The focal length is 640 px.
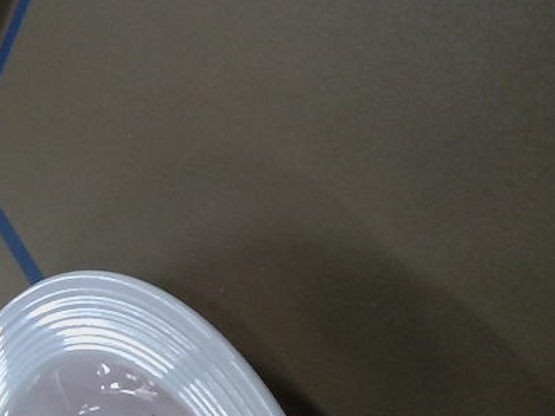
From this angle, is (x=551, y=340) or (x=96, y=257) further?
(x=96, y=257)

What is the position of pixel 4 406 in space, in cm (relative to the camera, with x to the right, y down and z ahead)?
(-11.1, 8.1, 25.0)

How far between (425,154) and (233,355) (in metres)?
0.078

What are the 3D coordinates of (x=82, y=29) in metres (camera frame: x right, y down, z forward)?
(-0.089, -0.081, 0.290)

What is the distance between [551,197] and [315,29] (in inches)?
3.61

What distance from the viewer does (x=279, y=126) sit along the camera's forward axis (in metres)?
0.219

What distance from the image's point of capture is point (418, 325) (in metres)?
0.184

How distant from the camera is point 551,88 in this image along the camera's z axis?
16.9 centimetres

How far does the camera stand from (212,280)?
0.231m

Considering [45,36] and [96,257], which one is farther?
[45,36]

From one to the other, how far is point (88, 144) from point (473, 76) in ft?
0.557

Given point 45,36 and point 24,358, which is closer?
point 24,358

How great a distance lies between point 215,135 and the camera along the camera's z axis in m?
0.236

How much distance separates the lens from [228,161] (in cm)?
23.1

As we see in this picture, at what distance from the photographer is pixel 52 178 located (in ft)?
0.971

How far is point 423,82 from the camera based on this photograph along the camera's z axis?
19.0 centimetres

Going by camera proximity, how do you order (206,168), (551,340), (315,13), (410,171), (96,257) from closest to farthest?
1. (551,340)
2. (410,171)
3. (315,13)
4. (206,168)
5. (96,257)

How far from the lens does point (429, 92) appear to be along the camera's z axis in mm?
189

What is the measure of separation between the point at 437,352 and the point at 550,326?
3.0 cm

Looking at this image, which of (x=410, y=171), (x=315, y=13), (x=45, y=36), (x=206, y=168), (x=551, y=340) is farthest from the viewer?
(x=45, y=36)

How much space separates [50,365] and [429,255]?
14.6 centimetres

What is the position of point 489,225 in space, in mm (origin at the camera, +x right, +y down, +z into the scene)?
(55, 5, 175)
